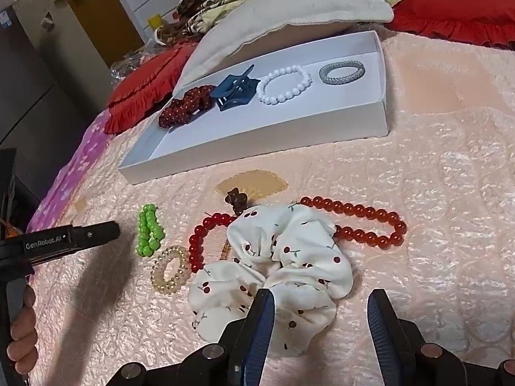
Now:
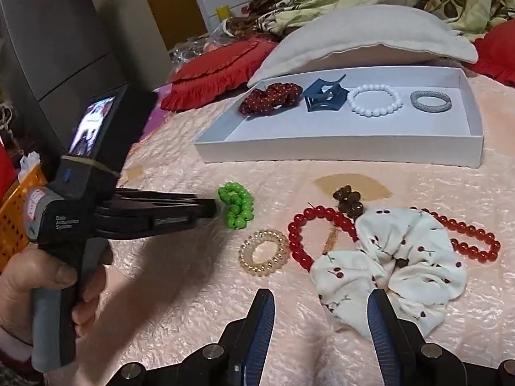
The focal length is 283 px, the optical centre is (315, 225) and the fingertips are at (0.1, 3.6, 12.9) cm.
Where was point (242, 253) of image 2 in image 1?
[152, 273]
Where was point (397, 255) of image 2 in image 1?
[273, 258]
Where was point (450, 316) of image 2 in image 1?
[342, 319]
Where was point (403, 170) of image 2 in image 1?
[302, 155]
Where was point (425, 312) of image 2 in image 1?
[296, 320]
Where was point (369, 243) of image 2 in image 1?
[242, 250]
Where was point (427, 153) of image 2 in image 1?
[328, 131]
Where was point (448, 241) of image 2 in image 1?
[329, 233]
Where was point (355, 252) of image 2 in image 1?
[228, 262]
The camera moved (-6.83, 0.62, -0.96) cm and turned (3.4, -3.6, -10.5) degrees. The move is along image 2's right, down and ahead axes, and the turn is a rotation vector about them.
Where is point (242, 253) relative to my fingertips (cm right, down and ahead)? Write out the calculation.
In image 1: (152, 273)
Lens distortion: too large to triangulate
Estimated depth ≈ 22.6 cm
Right of the camera ≈ -6.1 cm
Down from the camera ≈ 2.2 cm
From the fingertips = (right, down, depth) - fingertips = (-6.1, 2.2, 22.6) - (0.1, 3.6, 12.9) = (-6.2, -1.4, 9.7) cm
Would closing now pinch that exact spot? no
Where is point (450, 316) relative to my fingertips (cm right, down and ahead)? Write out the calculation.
In image 1: (342, 319)
Lens distortion: too large to triangulate
Estimated depth ≈ 15.1 cm
Right of the camera ≈ 8.1 cm
Down from the camera ≈ 5.5 cm
From the fingertips = (right, down, depth) - fingertips = (8.1, 5.5, 15.1) - (0.1, 3.6, 12.9) = (8.0, 1.9, 2.2) cm
Would closing now pinch that exact spot? no
